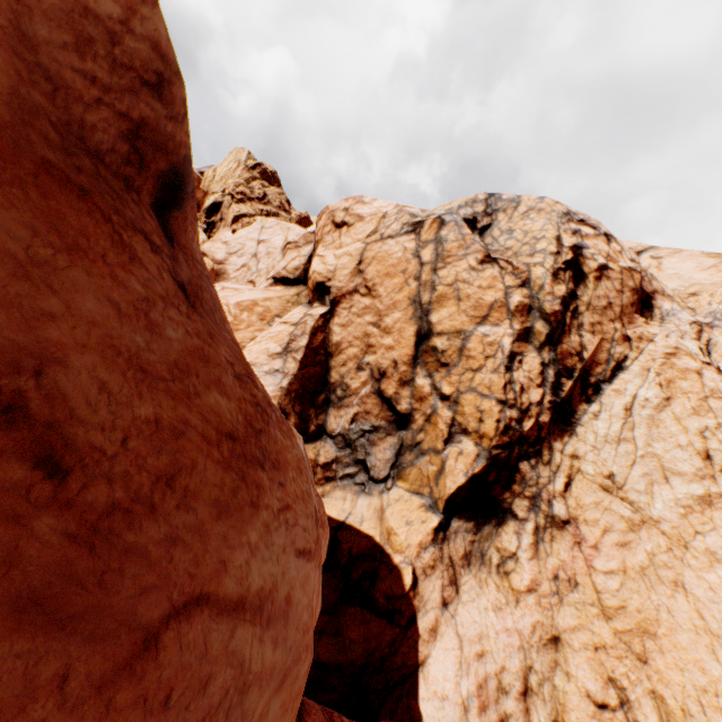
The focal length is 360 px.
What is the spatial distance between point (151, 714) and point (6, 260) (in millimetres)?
1898

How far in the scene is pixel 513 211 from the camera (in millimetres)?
20016

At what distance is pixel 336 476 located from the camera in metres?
18.8

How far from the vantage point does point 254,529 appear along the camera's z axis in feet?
7.77

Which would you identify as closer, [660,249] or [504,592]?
[504,592]

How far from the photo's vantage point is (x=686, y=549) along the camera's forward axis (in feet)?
49.9

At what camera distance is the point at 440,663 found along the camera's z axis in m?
12.3

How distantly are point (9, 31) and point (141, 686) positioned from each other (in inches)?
113

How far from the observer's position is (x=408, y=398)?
1809 cm

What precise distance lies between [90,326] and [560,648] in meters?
18.3

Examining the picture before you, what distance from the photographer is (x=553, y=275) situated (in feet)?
57.8

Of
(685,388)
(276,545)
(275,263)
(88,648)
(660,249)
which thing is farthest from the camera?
(660,249)

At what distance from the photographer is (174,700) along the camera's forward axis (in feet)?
4.96

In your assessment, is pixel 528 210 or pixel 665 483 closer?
pixel 665 483

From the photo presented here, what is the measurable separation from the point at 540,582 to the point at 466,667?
4625 mm

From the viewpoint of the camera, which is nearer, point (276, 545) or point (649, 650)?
point (276, 545)

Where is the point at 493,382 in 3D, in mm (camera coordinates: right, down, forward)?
(6013, 998, 16375)

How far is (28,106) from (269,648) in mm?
3163

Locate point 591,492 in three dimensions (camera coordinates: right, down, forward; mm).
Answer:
(10455, 5956, 16359)

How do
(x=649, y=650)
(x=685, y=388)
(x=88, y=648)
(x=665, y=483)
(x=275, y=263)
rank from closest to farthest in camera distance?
(x=88, y=648), (x=649, y=650), (x=665, y=483), (x=685, y=388), (x=275, y=263)

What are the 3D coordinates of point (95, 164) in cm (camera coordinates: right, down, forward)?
(-157, -116, 213)

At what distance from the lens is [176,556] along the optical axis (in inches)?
68.8

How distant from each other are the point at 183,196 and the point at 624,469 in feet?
67.2
